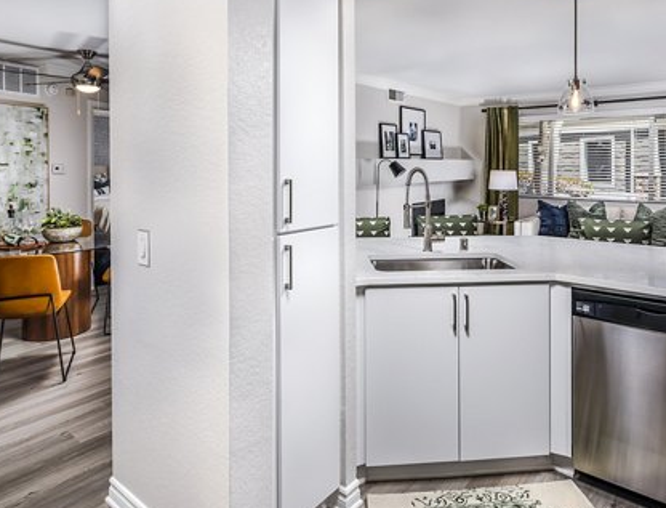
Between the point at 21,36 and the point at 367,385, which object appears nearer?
the point at 367,385

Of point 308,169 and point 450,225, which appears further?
point 450,225

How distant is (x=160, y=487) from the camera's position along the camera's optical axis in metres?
1.98

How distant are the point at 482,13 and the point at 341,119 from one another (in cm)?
213

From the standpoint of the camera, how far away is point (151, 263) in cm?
192

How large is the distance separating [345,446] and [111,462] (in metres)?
1.13

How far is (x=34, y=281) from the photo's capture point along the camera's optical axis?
356 centimetres

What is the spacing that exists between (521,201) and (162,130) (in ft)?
22.7

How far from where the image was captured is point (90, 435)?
9.31 ft

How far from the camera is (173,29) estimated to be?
173cm

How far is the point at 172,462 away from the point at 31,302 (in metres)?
2.21

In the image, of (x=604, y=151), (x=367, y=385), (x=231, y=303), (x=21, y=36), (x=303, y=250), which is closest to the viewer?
(x=231, y=303)

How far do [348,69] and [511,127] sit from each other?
243 inches

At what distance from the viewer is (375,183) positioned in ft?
19.9

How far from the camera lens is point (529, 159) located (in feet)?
25.4

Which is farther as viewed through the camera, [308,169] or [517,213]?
[517,213]

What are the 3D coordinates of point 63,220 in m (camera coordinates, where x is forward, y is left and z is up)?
(4.40, 2.13, 0.27)

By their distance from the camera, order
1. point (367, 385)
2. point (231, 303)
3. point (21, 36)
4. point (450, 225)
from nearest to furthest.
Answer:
point (231, 303) < point (367, 385) < point (21, 36) < point (450, 225)

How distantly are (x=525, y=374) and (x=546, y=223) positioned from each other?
518 centimetres

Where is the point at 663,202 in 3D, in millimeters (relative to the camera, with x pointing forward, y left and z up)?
(6613, -4139, 643)

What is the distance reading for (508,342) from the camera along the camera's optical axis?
2330 mm

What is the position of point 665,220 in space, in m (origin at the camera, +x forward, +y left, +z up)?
(6.14, -3.85, 0.39)

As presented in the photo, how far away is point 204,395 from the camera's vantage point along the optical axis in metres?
1.74
